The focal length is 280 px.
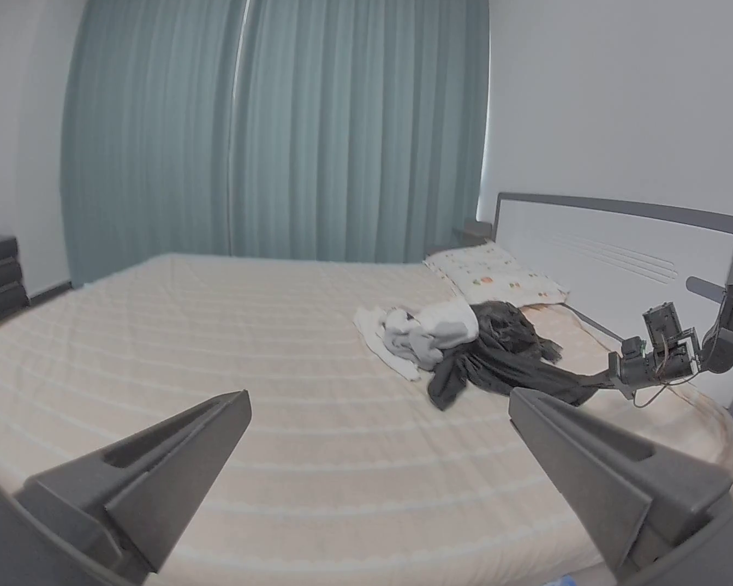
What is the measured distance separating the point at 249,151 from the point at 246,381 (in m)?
1.590

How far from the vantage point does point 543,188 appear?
1115mm

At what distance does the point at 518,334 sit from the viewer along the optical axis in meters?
0.669

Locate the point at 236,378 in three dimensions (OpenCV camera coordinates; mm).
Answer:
(-284, 191, 587)

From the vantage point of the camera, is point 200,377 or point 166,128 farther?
point 166,128

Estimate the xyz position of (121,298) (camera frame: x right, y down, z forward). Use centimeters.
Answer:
(-92.7, 4.6, 88.3)

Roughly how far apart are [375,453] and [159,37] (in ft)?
8.702

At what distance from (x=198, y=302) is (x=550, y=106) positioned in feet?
5.590

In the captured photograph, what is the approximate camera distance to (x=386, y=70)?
1.491 m

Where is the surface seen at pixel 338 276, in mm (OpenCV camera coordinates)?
(-132, -75, 1339)

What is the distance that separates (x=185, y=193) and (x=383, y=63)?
1.600 meters

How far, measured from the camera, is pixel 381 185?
176.3 centimetres

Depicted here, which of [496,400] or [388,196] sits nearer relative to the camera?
[496,400]

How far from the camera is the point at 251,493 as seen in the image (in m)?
0.348

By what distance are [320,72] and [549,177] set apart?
1.498 metres

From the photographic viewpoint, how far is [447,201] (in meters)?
1.865

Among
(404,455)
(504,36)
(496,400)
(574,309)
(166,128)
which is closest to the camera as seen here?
(404,455)

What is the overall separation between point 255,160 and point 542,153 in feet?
5.487

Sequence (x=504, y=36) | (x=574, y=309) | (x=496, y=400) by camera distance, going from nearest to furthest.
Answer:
(x=496, y=400) → (x=574, y=309) → (x=504, y=36)

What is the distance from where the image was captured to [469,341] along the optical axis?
0.675 meters

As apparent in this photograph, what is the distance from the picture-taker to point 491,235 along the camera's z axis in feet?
5.294

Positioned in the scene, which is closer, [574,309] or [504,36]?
[574,309]

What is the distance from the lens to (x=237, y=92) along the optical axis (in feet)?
4.822
